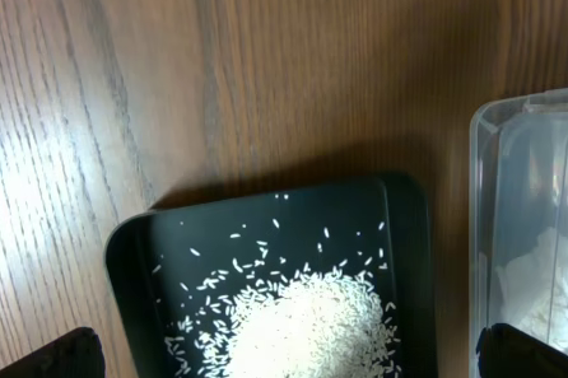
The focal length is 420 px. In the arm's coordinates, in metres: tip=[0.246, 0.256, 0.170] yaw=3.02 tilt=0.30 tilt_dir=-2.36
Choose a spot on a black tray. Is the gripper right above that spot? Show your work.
Black tray: pixel (345, 208)
Where the gripper would land: (235, 191)
Gap right in the image ≈ 0.073 m
Gap up in the image ≈ -0.012 m
Image right, in the arm's axes = (cos(yaw), sin(yaw)) = (cos(3.02), sin(3.02)) = (-0.993, 0.121)
Image up, in the arm's axes = (-sin(yaw), cos(yaw)) = (-0.121, -0.993)
Move = gap right · image right + gap up · image up = 0.073 · (-0.993, 0.121) + (-0.012) · (-0.121, -0.993) = (-0.071, 0.021) m
New position = tip + move = (0.246, 0.256) + (-0.071, 0.021) = (0.175, 0.277) m
Length of the move = √((-0.071)² + 0.021²) = 0.074 m
Lined up (within 0.02 m)? 0.074 ≥ 0.02, so no
